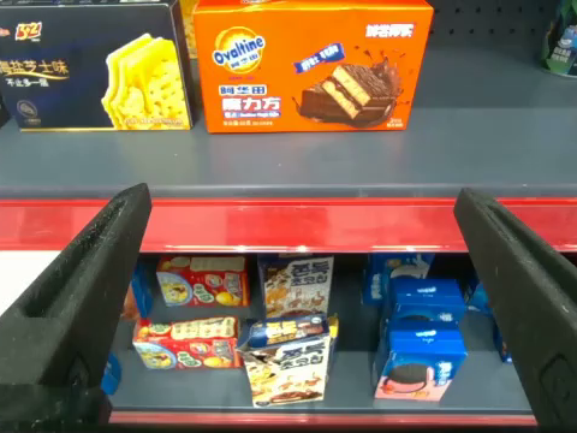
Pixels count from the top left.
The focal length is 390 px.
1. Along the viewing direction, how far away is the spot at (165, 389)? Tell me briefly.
591 millimetres.
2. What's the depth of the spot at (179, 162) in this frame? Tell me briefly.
Somewhere near 309 millimetres.
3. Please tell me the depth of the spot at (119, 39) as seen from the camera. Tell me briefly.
It's about 291 millimetres away.
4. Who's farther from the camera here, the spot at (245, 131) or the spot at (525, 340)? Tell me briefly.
I think the spot at (245, 131).
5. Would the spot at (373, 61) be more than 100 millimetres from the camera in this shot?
yes
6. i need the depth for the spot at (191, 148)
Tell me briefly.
About 324 millimetres.
